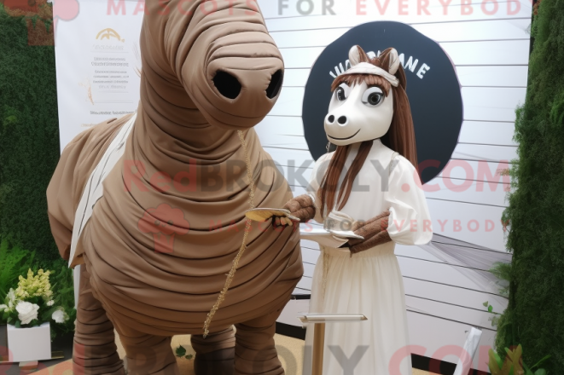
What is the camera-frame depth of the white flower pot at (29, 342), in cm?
331.1
